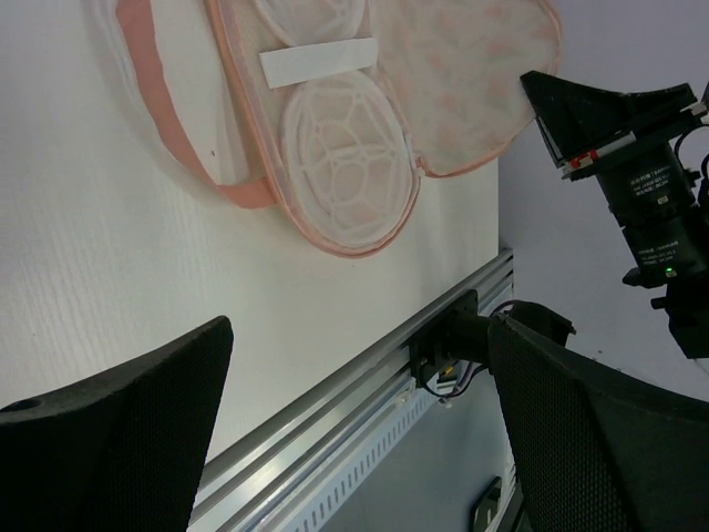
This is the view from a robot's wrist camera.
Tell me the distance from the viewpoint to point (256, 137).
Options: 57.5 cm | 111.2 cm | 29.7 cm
29.7 cm

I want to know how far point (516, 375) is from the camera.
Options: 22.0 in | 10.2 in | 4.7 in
4.7 in

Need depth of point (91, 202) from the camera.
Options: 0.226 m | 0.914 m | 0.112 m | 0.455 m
0.226 m

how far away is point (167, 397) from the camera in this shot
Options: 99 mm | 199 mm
99 mm

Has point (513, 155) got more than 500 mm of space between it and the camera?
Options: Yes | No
Yes

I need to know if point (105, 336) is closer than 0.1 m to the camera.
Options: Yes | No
No

